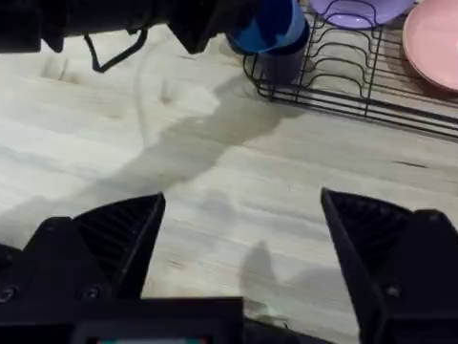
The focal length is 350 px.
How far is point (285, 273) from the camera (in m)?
0.513
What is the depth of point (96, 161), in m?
0.578
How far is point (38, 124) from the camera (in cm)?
60.2
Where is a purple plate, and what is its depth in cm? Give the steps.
Location: (349, 13)
Opposite edges: (319, 14), (401, 14)
Apparent size = 401 - 319 = 82 px
Real size ≈ 12.7 cm
Distance from the camera = focal length × real size / apparent size = 350 × 12.7 / 82 = 54.2 cm
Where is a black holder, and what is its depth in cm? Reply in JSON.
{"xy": [360, 81], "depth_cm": 57.3}
